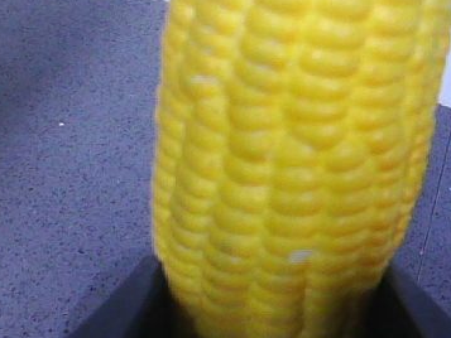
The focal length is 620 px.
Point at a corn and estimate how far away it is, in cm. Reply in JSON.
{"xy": [312, 9], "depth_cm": 7.7}
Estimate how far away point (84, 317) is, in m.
0.40
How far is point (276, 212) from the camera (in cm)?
8.9
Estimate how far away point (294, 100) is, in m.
0.08
